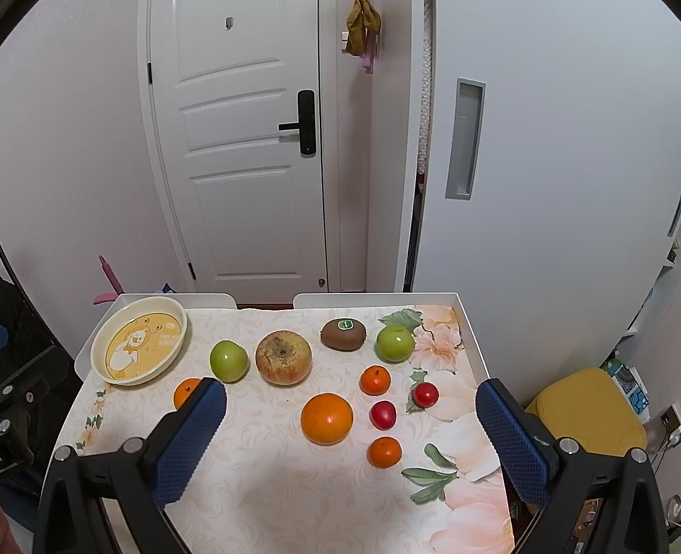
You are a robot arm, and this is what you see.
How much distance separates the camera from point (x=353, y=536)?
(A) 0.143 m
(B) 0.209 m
B

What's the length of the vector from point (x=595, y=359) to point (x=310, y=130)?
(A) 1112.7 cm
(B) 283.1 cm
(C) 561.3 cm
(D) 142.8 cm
D

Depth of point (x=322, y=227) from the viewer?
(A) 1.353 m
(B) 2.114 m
A

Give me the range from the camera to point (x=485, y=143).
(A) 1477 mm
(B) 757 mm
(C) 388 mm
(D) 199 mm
C

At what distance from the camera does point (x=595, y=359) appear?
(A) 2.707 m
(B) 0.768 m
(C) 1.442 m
B

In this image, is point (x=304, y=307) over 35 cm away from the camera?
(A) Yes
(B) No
A

